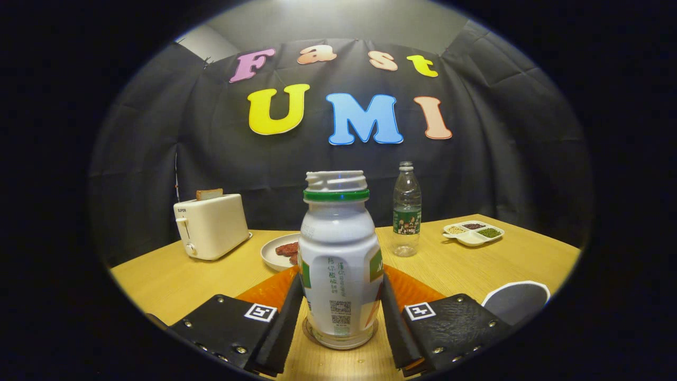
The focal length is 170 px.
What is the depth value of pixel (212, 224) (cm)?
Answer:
29.1
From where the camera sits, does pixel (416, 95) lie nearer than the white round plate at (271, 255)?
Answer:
No
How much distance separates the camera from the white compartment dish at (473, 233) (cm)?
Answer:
37.1
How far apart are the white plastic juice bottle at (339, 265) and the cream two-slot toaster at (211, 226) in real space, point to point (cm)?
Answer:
34.4
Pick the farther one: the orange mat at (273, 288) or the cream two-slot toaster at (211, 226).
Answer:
cream two-slot toaster
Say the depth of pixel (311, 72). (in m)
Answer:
0.605
